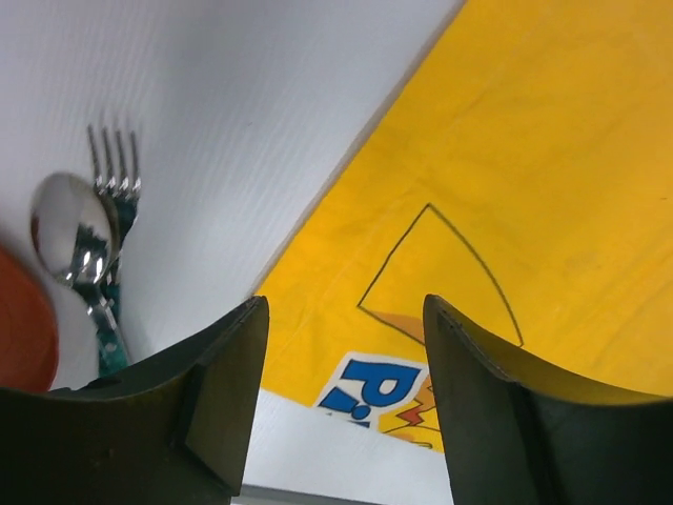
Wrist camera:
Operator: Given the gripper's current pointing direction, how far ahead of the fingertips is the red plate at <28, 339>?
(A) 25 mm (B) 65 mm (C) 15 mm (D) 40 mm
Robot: (D) 40 mm
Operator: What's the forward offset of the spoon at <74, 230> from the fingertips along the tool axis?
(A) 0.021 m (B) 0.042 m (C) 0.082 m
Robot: (C) 0.082 m
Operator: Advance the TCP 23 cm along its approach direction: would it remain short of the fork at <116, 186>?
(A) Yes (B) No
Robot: (B) No
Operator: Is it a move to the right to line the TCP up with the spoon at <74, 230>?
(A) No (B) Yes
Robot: (A) No
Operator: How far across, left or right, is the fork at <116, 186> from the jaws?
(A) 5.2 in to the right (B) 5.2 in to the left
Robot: (B) 5.2 in to the left
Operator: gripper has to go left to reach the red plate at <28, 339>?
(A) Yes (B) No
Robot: (A) Yes
